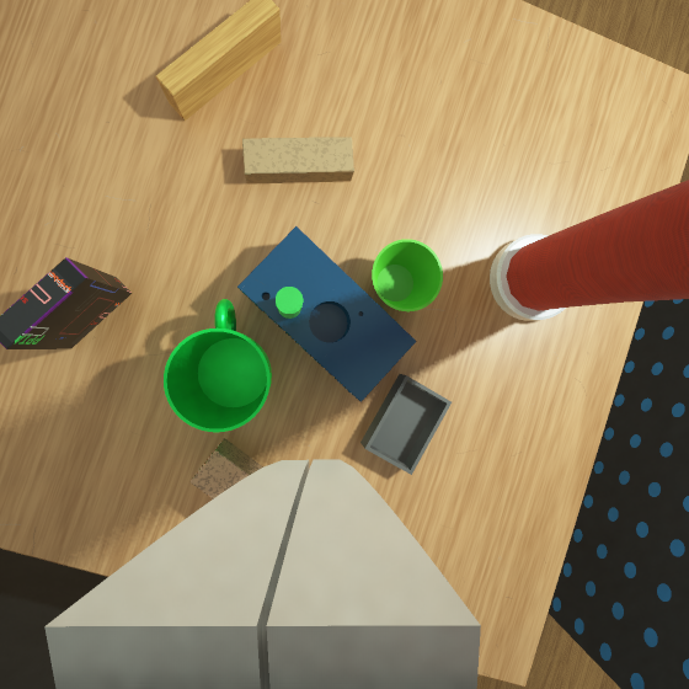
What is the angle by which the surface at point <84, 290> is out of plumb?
roughly 0 degrees
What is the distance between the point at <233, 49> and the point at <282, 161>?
roughly 10.5 cm
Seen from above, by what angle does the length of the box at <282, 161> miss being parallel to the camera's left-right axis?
roughly 4 degrees
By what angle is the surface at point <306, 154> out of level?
roughly 0 degrees
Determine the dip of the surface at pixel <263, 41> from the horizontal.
roughly 90 degrees
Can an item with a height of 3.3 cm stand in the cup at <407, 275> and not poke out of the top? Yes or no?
yes
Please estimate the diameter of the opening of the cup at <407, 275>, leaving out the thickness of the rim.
roughly 6.2 cm
